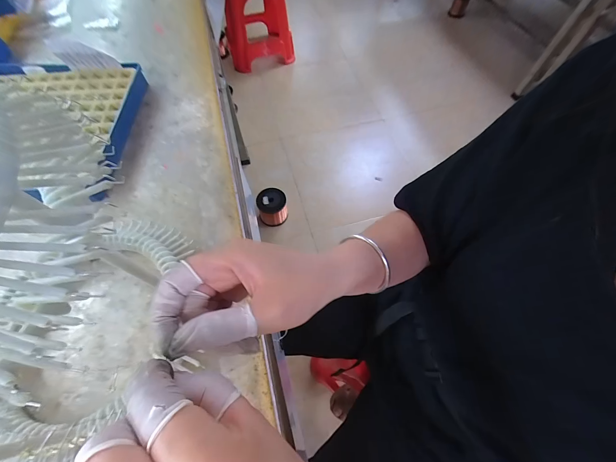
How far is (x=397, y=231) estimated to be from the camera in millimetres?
299

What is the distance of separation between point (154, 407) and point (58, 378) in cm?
29.0

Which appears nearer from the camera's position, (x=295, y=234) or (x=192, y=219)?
(x=192, y=219)

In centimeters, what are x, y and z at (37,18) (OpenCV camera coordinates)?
(-62.7, -49.1, 62.2)

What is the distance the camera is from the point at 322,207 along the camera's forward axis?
1242 mm

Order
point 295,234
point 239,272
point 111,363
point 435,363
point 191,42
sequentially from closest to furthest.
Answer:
point 239,272, point 111,363, point 435,363, point 191,42, point 295,234

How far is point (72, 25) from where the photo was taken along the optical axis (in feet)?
2.042

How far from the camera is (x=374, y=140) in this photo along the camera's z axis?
1.459 meters

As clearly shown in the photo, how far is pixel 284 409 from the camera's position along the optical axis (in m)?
0.273

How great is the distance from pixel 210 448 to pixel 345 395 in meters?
0.761

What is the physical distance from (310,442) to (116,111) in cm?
97.9

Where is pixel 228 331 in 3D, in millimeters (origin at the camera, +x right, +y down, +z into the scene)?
(-44, 56, 150)

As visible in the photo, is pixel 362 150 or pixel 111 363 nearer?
pixel 111 363

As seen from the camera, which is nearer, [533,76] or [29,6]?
[29,6]

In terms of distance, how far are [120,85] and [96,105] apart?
57mm

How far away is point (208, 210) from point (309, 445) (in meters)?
0.821

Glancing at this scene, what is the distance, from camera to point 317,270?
185 millimetres

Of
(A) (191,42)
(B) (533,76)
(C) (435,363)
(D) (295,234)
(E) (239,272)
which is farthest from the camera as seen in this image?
(B) (533,76)

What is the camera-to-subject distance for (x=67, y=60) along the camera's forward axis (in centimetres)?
47.7

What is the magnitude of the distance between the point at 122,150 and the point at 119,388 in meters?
0.350

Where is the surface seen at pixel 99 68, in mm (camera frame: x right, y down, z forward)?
(-385, -300, 498)

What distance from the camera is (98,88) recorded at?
18.72 inches

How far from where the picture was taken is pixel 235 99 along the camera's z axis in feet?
6.191
